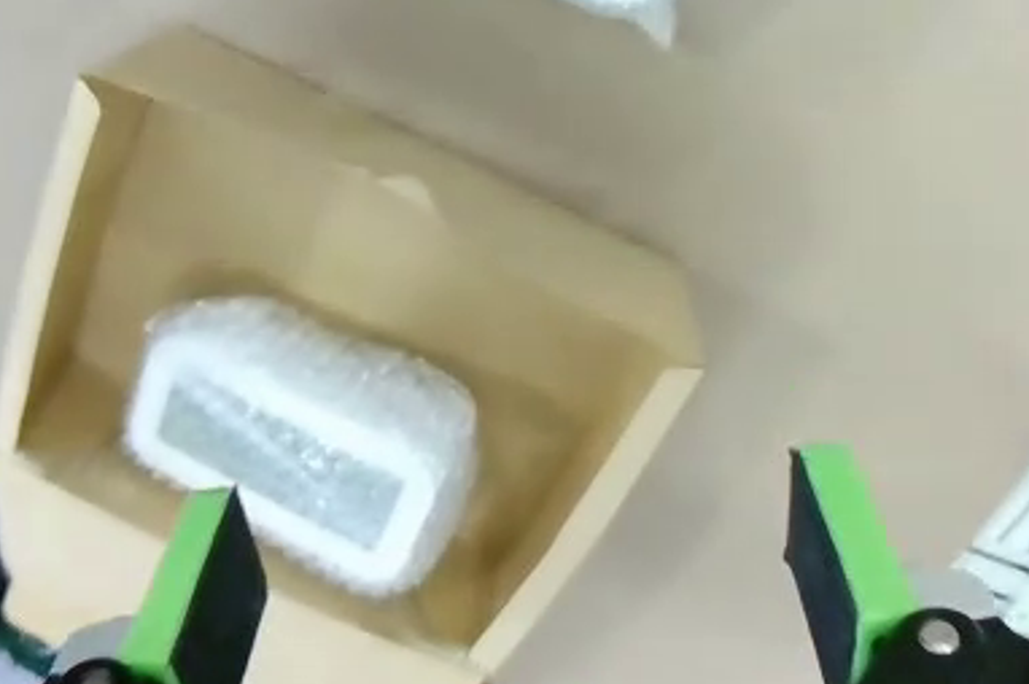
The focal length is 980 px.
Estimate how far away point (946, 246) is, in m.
0.405
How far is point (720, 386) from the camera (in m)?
0.438
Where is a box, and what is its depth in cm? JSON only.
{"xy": [208, 176], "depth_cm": 41.6}
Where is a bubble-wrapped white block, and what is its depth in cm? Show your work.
Position in the image: (340, 432)
Endpoints: (140, 375), (465, 505)
Size in the image = √((465 - 140)² + (505 - 375)²) = 350 px
Actual size ≈ 15.0 cm
Depth = focal length × actual size / size in the image = 980 × 15.0 / 350 = 42.0 cm
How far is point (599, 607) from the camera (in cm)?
49.2
